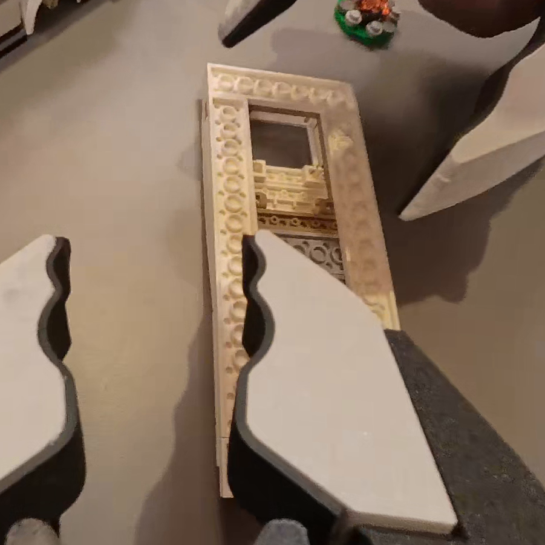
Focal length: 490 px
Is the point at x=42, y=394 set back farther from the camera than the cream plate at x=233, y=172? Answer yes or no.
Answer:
no
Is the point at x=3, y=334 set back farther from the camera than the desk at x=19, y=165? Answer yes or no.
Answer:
no
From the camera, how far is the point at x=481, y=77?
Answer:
I'd say 27.5 centimeters.
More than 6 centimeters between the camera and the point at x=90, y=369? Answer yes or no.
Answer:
yes
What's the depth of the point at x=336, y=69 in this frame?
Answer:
The depth is 24.2 centimeters.
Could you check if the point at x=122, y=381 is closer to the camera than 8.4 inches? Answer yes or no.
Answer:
yes
